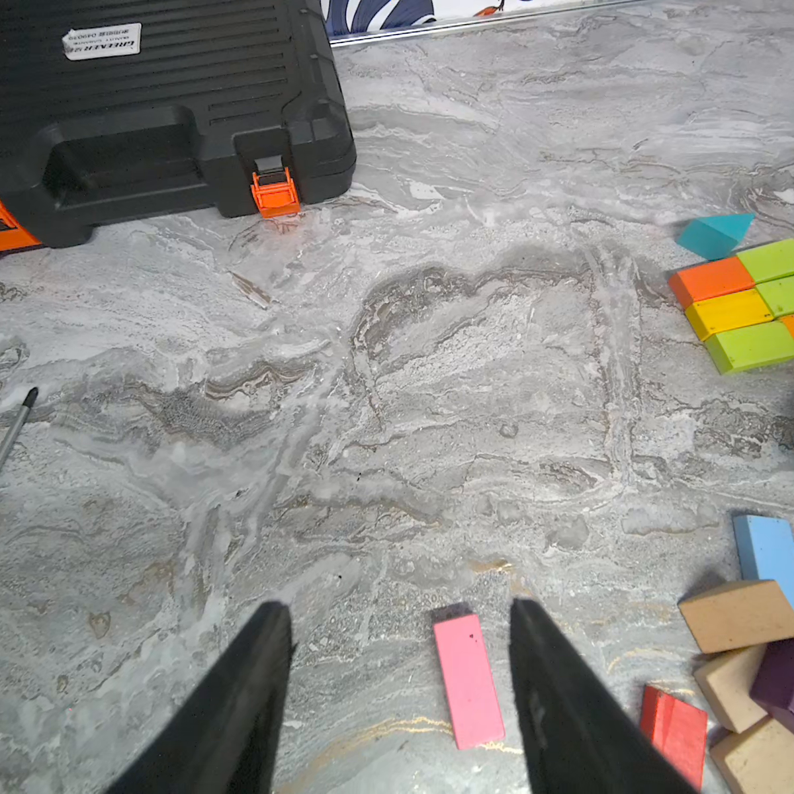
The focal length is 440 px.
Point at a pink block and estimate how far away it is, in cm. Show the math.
Location: (461, 646)
Edge pixels: (445, 687), (492, 676)
Span in pixels = sqrt((492 - 445)**2 + (687 - 676)**2) = 48 px
True span ~ 2.8 cm
Depth = focal length * true span / span in pixels = 440 * 2.8 / 48 = 25.7 cm
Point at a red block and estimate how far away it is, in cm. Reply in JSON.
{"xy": [673, 723], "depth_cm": 25.6}
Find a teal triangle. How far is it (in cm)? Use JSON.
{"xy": [730, 224], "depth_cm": 38.8}
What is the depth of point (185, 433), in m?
0.336
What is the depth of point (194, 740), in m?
0.060
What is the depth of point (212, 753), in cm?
6.0
